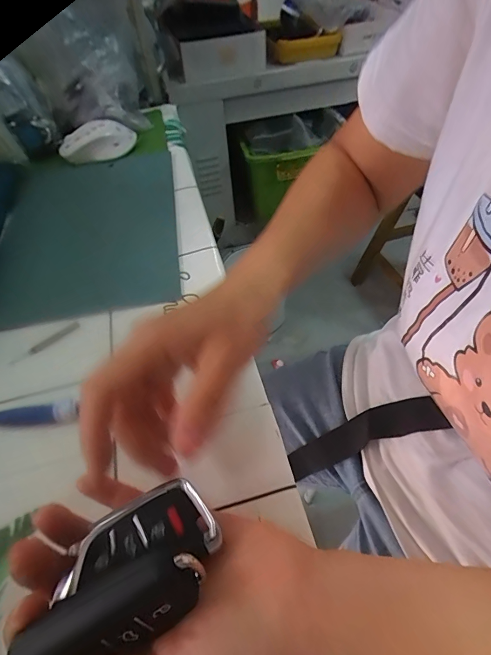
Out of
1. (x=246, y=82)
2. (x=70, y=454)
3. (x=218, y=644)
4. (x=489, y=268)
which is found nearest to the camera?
(x=218, y=644)

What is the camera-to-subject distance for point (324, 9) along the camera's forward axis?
1061 mm

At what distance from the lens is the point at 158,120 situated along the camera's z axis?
0.577 metres

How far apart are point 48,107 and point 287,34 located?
941mm

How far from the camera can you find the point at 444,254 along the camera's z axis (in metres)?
0.230

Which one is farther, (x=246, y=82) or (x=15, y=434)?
(x=246, y=82)

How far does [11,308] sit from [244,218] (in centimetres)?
99.7

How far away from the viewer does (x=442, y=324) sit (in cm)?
23.6

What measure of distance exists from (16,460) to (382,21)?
152.5 cm

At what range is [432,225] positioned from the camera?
0.799 feet

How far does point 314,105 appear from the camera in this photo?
114.7 centimetres

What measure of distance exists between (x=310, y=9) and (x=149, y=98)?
87.6cm

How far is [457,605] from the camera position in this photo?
0.532 feet

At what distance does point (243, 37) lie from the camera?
3.499 ft

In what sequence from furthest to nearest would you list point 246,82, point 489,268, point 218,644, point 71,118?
point 246,82 > point 71,118 > point 489,268 > point 218,644

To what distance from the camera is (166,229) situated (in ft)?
2.476

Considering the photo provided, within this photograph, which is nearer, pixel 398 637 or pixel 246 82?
pixel 398 637

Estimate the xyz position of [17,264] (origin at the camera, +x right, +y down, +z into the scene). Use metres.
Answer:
(-0.347, -0.096, 0.567)

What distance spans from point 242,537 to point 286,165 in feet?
4.085

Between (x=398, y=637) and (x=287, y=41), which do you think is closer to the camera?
(x=398, y=637)

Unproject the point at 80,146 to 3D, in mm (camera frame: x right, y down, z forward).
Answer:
(-215, -236, 486)

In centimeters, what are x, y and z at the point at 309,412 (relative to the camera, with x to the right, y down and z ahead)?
(7.5, 9.9, 43.8)

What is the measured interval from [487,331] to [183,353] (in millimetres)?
162
